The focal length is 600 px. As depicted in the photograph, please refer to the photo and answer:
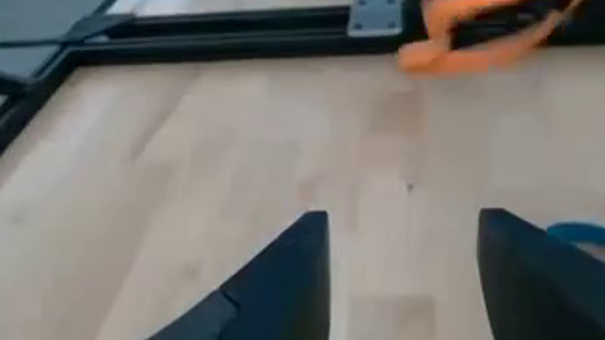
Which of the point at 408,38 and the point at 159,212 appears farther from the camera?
the point at 408,38

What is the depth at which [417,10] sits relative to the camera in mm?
558

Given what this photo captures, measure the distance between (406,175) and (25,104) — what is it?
13.51 inches

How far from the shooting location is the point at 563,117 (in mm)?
447

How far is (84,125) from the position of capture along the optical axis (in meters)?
0.525

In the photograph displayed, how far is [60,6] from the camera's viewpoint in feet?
9.699

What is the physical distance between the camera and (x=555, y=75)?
19.41 inches

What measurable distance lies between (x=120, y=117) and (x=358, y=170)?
22.3cm

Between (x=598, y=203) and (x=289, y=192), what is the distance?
8.02 inches

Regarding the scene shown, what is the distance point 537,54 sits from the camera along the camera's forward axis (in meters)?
0.521

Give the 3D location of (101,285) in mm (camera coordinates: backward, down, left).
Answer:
(-381, 69, 121)

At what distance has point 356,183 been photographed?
1.386ft

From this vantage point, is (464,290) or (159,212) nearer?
(464,290)

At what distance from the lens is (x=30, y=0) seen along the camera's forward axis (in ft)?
10.089

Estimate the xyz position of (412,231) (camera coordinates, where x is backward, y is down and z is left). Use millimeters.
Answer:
(-380, 38, -70)

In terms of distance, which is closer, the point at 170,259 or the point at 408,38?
the point at 170,259

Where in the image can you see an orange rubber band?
(499, 17)

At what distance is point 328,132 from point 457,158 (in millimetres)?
103
